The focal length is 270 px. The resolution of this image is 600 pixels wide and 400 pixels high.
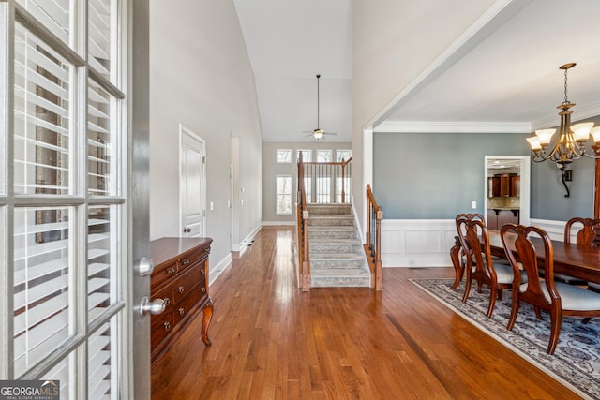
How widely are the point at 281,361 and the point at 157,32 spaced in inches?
127

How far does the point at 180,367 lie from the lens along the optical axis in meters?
2.14

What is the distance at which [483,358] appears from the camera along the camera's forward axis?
2.26 meters

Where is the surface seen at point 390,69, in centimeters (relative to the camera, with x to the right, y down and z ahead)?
(110, -159, 333)

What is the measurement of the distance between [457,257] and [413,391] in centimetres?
256

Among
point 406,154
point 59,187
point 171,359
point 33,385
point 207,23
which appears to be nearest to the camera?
point 33,385

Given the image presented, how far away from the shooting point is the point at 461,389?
1.91 m

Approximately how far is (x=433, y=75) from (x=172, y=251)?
263 centimetres

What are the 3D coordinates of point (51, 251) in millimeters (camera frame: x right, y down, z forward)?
(-517, 107, 567)

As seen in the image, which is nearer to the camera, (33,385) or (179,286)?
(33,385)

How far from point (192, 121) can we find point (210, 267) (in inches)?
85.4

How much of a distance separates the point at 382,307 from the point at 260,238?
227 inches

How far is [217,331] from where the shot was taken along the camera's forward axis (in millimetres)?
2713

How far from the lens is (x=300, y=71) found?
8477 mm

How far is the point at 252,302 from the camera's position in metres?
3.46

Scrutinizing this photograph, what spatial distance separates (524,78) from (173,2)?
423 centimetres

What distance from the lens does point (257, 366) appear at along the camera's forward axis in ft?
7.07

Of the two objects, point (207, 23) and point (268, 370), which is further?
point (207, 23)

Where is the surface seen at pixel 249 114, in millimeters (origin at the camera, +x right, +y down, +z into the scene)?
(-1493, -2539, 8125)

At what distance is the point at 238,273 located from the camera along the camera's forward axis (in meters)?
4.74

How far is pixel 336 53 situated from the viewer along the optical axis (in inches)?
301

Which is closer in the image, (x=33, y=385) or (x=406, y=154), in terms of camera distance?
(x=33, y=385)

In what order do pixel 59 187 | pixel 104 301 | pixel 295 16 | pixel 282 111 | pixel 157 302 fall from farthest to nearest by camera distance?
1. pixel 282 111
2. pixel 295 16
3. pixel 157 302
4. pixel 104 301
5. pixel 59 187
